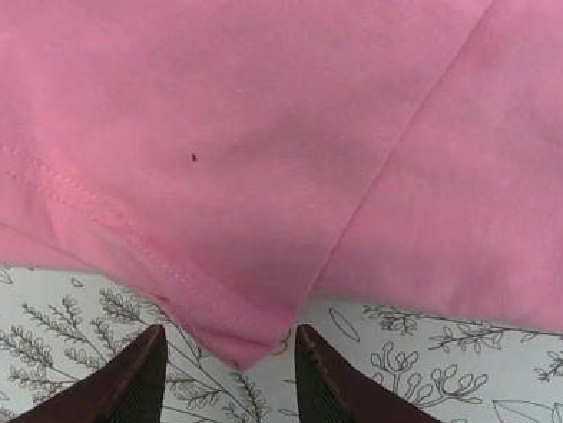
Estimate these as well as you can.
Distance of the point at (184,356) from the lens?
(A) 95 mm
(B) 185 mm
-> (B) 185 mm
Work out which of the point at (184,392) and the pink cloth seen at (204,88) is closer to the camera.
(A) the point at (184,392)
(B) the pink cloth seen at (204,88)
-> (B) the pink cloth seen at (204,88)
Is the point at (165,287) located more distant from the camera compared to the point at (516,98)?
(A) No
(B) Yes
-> (B) Yes
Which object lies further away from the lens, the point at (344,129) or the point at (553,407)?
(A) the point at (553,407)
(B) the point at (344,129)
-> (A) the point at (553,407)
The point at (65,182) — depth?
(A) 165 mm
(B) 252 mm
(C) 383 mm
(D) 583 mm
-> (A) 165 mm
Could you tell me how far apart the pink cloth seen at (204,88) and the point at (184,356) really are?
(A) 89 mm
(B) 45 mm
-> (A) 89 mm
